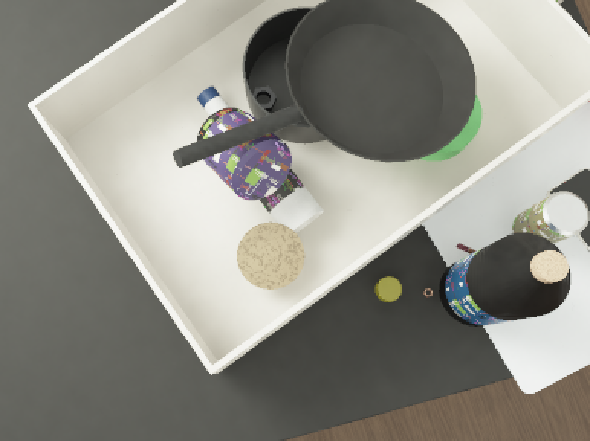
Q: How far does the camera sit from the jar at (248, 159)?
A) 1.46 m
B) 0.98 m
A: B
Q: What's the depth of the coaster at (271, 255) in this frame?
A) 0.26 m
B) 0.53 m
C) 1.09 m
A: C
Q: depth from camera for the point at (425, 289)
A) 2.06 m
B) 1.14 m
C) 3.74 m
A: B
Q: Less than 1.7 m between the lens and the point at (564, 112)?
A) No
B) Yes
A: B
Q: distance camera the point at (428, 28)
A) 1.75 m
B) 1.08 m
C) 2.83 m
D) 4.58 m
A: B
